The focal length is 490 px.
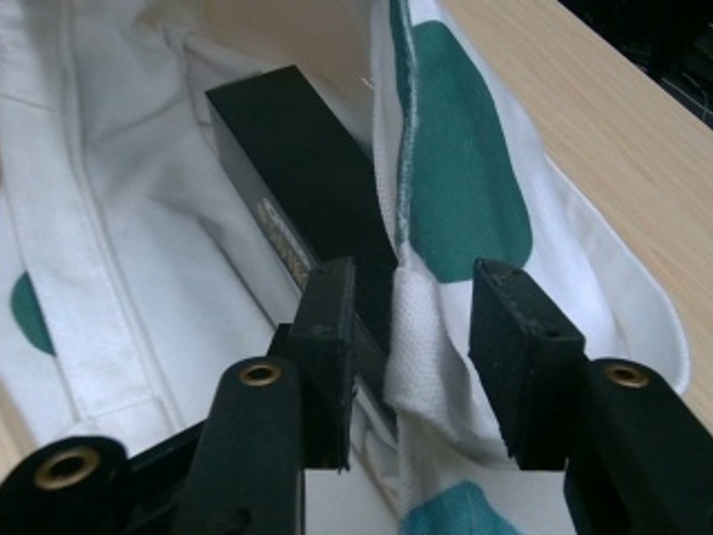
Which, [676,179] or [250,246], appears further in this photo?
[676,179]

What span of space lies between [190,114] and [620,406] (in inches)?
10.82

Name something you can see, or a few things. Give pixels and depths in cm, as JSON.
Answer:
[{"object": "black box", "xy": [304, 190], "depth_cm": 20.7}]

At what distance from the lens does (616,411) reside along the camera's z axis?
61 mm

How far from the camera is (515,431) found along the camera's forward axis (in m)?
0.077

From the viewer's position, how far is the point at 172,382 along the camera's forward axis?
18.8 cm

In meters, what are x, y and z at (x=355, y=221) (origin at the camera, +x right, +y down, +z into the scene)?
(0.000, -0.019, 0.203)

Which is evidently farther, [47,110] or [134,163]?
[134,163]

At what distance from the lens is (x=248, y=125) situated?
0.222 metres

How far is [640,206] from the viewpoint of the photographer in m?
0.333

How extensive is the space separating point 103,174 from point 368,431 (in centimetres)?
17.6

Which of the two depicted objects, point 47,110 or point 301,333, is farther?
point 47,110

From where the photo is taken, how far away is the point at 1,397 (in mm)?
198

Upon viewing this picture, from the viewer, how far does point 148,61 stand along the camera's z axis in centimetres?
27.0

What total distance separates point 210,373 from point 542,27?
0.418 metres

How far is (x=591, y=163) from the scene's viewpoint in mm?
346

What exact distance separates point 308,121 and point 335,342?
173 millimetres

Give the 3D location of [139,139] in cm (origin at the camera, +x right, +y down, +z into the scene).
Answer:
(-11.7, -6.9, 26.3)
